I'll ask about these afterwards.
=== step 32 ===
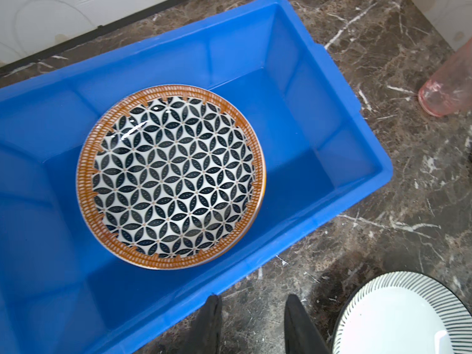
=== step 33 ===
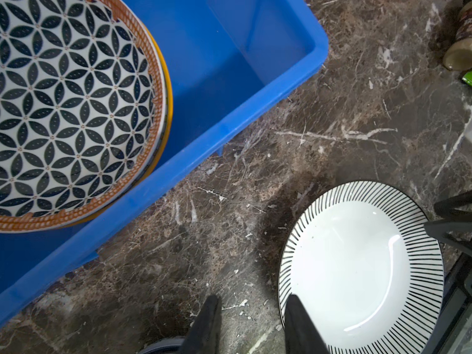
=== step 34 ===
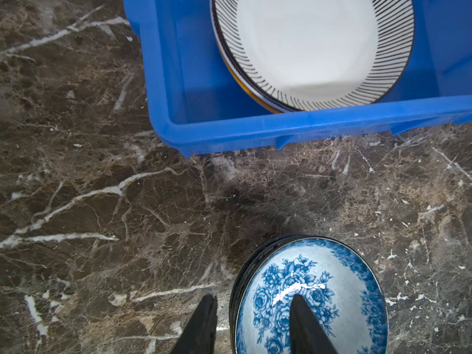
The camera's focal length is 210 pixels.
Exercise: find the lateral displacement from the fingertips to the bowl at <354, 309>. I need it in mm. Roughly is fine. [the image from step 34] It comes to 87 mm to the right.
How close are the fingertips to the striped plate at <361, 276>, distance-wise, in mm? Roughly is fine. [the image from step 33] 214 mm away.
